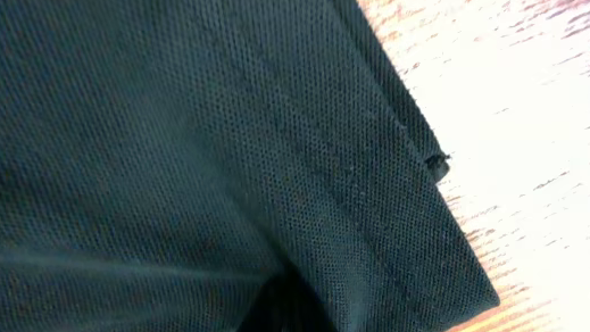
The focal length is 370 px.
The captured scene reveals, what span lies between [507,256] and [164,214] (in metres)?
0.099

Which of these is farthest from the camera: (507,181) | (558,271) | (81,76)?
(558,271)

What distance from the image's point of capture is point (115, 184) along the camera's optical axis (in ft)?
0.242

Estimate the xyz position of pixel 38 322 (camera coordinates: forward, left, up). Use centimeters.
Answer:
(8.6, 6.1, -3.7)

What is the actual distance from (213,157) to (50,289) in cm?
5.0

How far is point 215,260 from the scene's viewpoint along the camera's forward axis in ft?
0.292

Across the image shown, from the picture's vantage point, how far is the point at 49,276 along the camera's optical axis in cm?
8.3

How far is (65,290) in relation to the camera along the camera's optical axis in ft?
0.278

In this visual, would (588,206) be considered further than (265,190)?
Yes

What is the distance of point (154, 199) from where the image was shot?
0.253 ft

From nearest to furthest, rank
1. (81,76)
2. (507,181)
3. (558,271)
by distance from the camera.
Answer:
(81,76), (507,181), (558,271)

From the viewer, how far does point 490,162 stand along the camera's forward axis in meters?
0.090

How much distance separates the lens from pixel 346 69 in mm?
71

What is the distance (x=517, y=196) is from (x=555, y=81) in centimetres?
3.2

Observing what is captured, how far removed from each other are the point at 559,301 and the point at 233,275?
11.8cm

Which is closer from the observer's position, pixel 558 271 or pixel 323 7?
pixel 323 7

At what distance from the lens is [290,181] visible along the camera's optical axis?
79 millimetres

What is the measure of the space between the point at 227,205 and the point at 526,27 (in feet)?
0.236

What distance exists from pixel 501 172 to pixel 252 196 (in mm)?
63

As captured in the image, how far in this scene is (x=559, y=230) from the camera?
0.109 m

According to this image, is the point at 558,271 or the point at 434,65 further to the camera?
the point at 558,271

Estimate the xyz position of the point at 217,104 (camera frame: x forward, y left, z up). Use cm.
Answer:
(6.9, 1.5, 1.2)

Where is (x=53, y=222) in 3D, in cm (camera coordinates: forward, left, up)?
(7.4, 4.9, -1.1)
